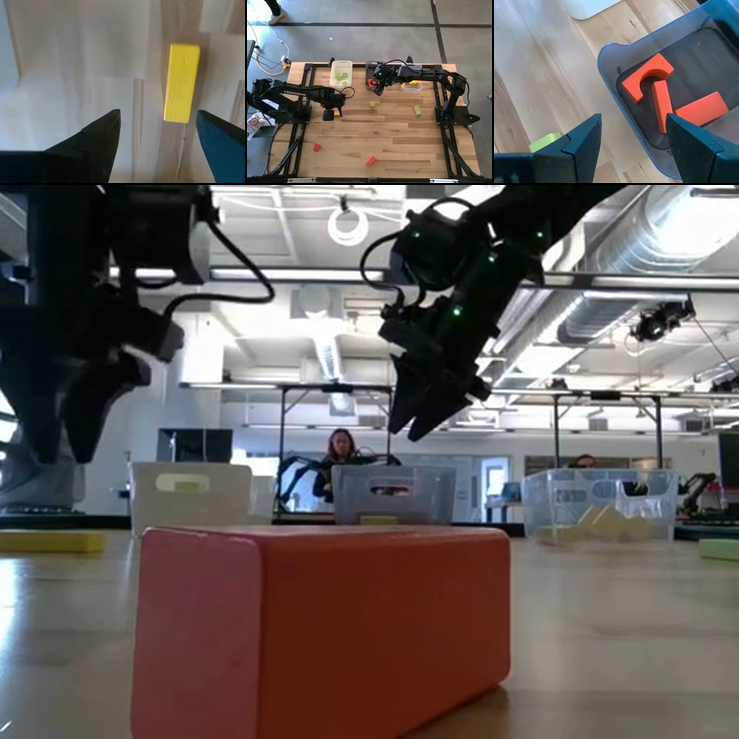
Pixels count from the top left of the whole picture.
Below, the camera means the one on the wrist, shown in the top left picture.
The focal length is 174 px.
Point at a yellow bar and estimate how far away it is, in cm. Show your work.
Pixel: (182, 81)
Edges: (177, 122), (185, 43)
Apparent span = √((185 − 177)² + (122 − 43)²) = 79 px
True span ≈ 7.3 cm
Distance from the camera = focal length × true span / apparent span = 174 × 7.3 / 79 = 16.1 cm
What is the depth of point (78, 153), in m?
0.057
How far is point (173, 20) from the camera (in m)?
0.148
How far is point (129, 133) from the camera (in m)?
0.192
